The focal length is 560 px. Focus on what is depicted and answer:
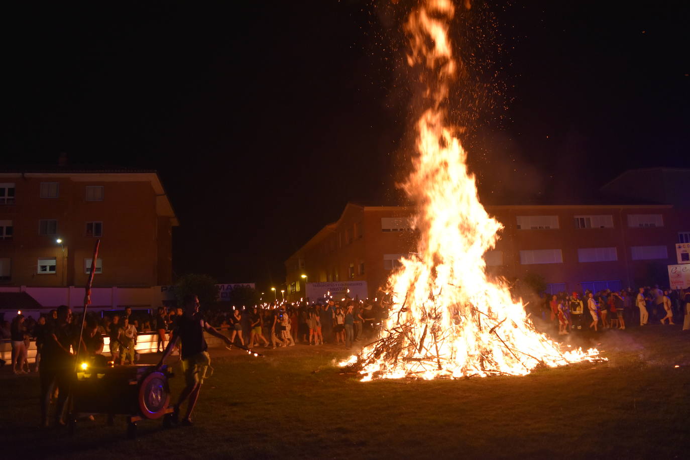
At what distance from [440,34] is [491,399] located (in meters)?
9.68

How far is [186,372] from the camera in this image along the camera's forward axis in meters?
7.70

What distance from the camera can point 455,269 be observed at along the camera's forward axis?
46.7ft

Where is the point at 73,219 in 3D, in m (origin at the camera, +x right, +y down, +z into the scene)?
(-18.49, -0.70, 37.94)

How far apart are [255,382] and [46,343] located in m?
4.95

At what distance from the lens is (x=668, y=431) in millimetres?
6340

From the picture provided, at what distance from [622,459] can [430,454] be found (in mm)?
1886

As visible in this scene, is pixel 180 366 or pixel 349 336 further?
pixel 349 336

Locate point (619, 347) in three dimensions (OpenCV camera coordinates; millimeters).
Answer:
(7655, 3285, 15531)

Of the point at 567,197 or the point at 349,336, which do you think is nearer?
the point at 349,336

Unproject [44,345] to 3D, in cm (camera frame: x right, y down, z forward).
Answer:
(-437, 168, 810)

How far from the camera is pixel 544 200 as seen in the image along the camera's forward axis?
141 ft

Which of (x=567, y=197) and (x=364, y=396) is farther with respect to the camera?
(x=567, y=197)

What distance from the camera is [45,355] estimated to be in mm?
8094

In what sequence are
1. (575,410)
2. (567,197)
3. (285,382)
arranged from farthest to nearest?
(567,197), (285,382), (575,410)

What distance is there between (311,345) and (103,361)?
14.2 meters

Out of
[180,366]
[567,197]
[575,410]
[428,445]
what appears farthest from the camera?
[567,197]

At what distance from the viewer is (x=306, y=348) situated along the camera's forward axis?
2078 cm

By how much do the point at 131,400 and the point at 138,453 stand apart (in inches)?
34.2

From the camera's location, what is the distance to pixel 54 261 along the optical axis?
122ft

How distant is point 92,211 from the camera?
3844 cm

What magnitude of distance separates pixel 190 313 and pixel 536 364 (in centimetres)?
830

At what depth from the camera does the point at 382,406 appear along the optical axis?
8.80 metres
